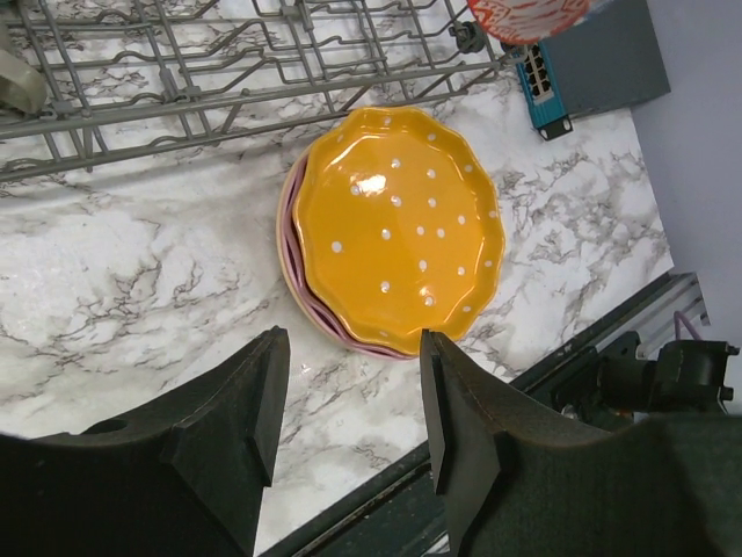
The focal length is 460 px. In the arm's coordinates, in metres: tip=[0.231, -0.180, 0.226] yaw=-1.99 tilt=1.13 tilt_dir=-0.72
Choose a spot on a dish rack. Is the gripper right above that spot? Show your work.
Dish rack: at (153, 76)
Going straight down, the gripper lands at: (208, 353)
Offset right in the picture ≈ -0.053 m
Offset up in the picture ≈ 0.198 m
Picture right, in the arm's axes = (cos(yaw), sin(yaw)) = (cos(-1.99), sin(-1.99)) = (-0.407, -0.913)
Picture up, in the arm's axes = (-sin(yaw), cos(yaw)) = (0.913, -0.407)
Move = offset right * picture right + offset up * picture up = -0.053 * (-0.407, -0.913) + 0.198 * (0.913, -0.407) = (0.202, -0.032) m
New position = tip + move = (0.231, -0.180) + (0.202, -0.032) = (0.433, -0.212) m
Distance to move = sqrt(0.202^2 + (-0.032)^2) = 0.205 m
Lined up (within 0.02 m)? 0.205 >= 0.02, so no
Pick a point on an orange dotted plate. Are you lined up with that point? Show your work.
Orange dotted plate: at (398, 223)
Going straight down, the gripper lands at: (208, 353)
Offset right in the picture ≈ 0.131 m
Offset up in the picture ≈ 0.104 m
Picture right, in the arm's axes = (cos(yaw), sin(yaw)) = (cos(-1.99), sin(-1.99)) = (-0.407, -0.913)
Picture up, in the arm's axes = (-sin(yaw), cos(yaw)) = (0.913, -0.407)
Move = offset right * picture right + offset up * picture up = 0.131 * (-0.407, -0.913) + 0.104 * (0.913, -0.407) = (0.042, -0.162) m
New position = tip + move = (0.231, -0.180) + (0.042, -0.162) = (0.273, -0.342) m
Distance to move = sqrt(0.042^2 + (-0.162)^2) = 0.167 m
Lined up (within 0.02 m)? 0.167 >= 0.02, so no
